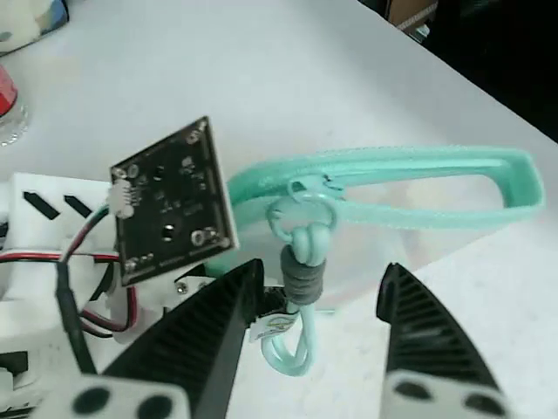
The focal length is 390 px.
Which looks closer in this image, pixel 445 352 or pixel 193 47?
pixel 445 352

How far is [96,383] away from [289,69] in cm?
42.0

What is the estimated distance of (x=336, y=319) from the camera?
0.329 meters

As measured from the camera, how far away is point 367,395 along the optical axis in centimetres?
30.5

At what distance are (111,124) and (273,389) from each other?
29.0 cm

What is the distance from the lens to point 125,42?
0.443m

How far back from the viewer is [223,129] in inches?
15.81

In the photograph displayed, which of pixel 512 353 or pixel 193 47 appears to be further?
pixel 193 47

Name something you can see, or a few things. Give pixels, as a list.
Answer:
- pouch (392, 159)
- zip cord (302, 283)

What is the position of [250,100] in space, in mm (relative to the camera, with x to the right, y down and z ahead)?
(-39, -117, 422)

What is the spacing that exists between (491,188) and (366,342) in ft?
0.675

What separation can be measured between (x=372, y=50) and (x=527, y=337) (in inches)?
13.44

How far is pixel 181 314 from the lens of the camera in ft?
0.337

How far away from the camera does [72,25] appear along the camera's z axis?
44.7cm

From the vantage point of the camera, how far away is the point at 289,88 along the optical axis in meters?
0.434

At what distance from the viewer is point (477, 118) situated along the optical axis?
1.419ft

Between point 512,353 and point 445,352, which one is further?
point 512,353

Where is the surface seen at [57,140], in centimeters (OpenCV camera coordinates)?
(-21.9, -6.6, 37.7)
